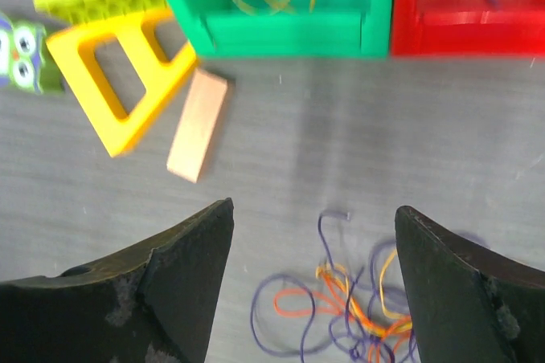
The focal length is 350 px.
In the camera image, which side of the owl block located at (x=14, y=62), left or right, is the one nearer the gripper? Right.
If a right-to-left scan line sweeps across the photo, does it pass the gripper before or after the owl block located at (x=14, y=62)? Before.
